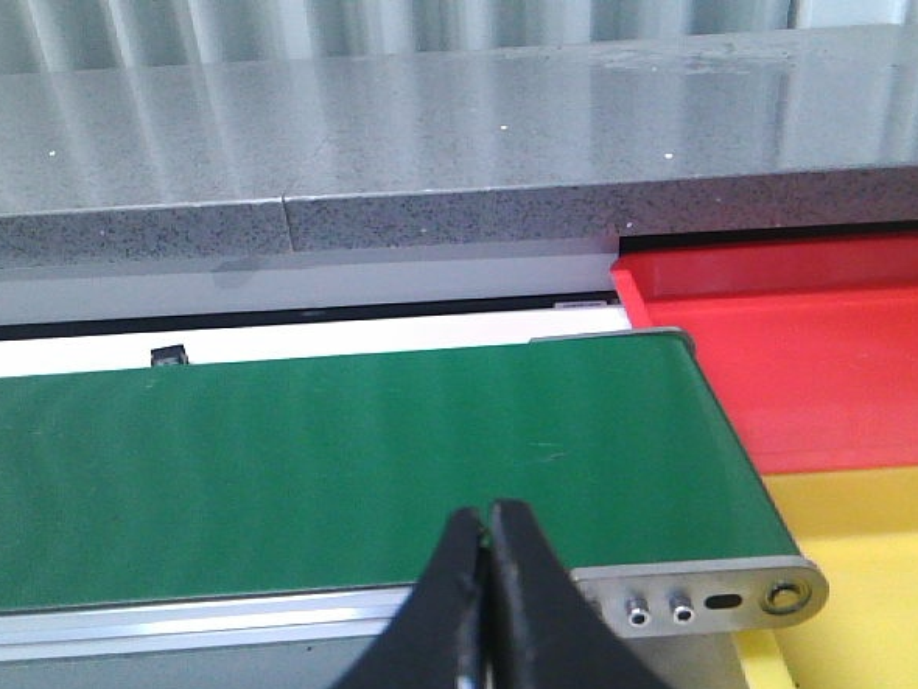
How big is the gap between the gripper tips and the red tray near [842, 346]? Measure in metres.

0.428 metres

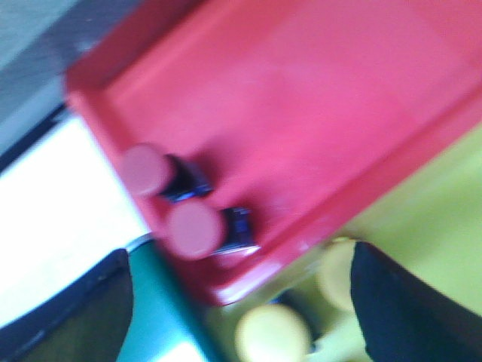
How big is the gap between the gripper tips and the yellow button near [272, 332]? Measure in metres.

0.103 metres

